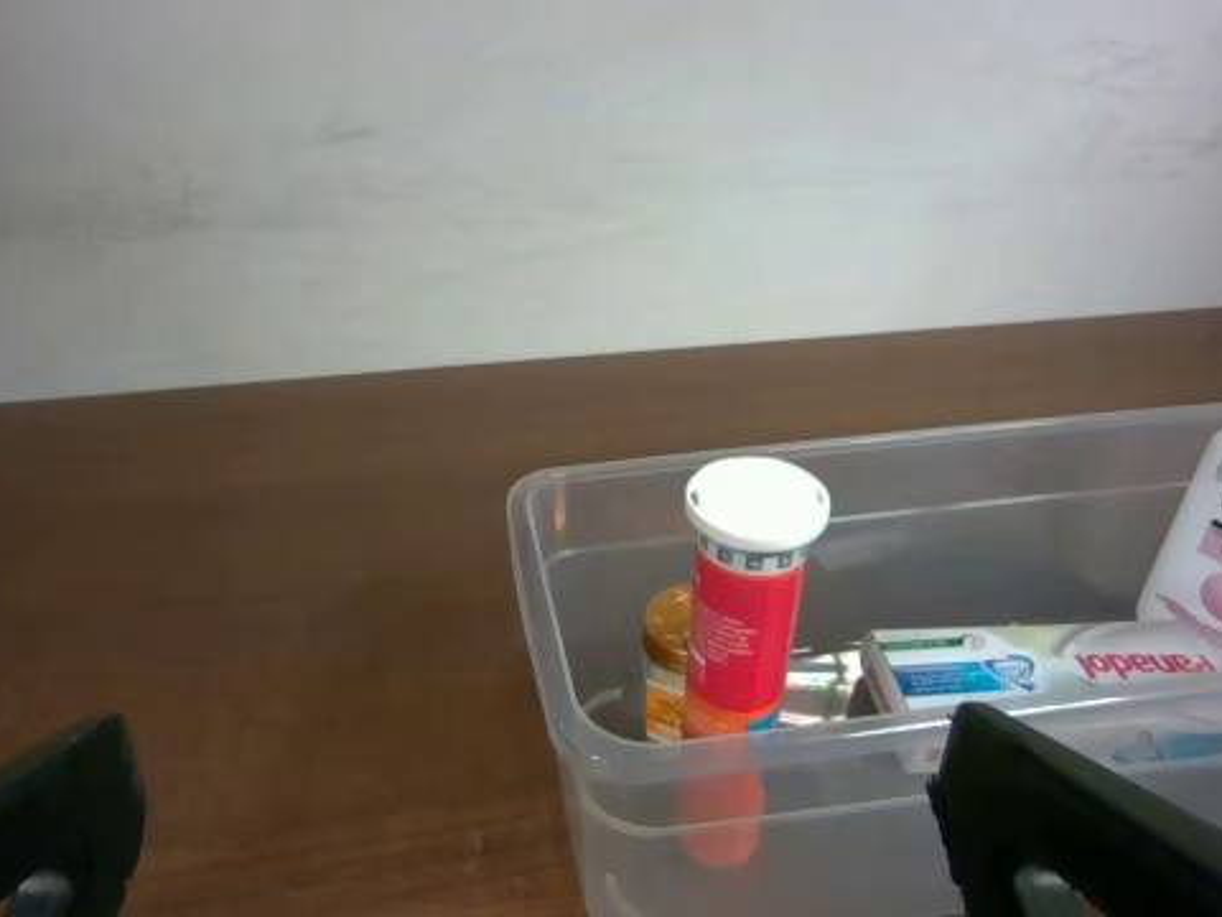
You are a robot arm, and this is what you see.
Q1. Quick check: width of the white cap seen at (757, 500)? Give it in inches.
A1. 1.4 in

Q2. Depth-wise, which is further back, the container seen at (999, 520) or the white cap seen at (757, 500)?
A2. The container

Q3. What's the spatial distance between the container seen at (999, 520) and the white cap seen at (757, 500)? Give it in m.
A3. 0.188 m

